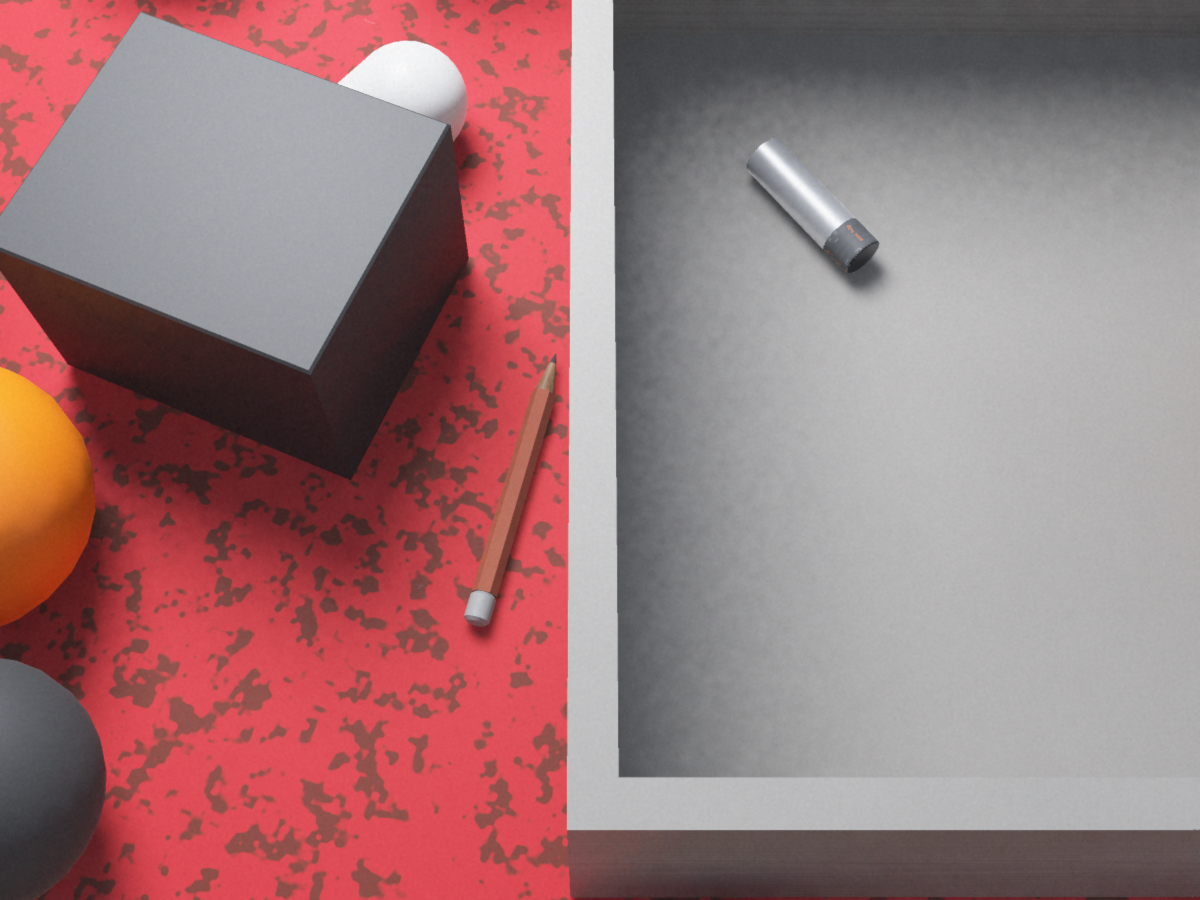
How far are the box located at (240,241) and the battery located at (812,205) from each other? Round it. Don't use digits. eighteen centimetres
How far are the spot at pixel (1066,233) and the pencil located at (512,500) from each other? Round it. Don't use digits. twenty centimetres
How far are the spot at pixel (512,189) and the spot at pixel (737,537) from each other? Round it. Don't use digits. fourteen centimetres
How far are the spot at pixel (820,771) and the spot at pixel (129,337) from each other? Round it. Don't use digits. twenty-three centimetres
